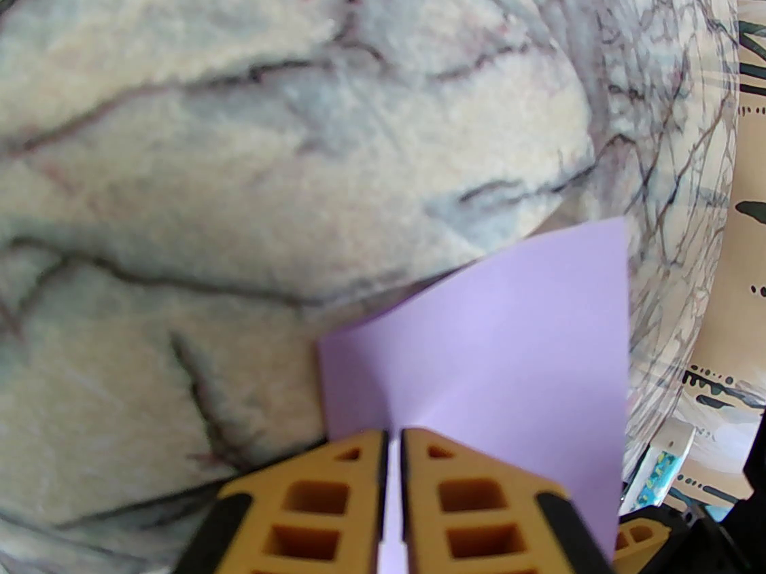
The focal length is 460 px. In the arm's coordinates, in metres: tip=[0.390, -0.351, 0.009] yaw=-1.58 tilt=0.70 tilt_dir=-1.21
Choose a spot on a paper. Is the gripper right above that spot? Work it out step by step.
Paper: at (508, 358)
Going straight down, the gripper lands at: (370, 429)
Error right in the image ≈ 0.042 m
Error up in the image ≈ 0.003 m
Image right, in the arm's axes = (cos(yaw), sin(yaw)) = (cos(-1.58), sin(-1.58)) = (-0.009, -1.000)
Image up, in the arm's axes = (-sin(yaw), cos(yaw)) = (1.000, -0.009)
Move = error right · image right + error up · image up = 0.042 · (-0.009, -1.000) + 0.003 · (1.000, -0.009) = (0.003, -0.042) m
New position = tip + move = (0.390, -0.351) + (0.003, -0.042) = (0.393, -0.393) m
Distance to move = √(0.003² + (-0.042)²) = 0.042 m
Lined up (within 0.02 m)? 0.042 ≥ 0.02, so no
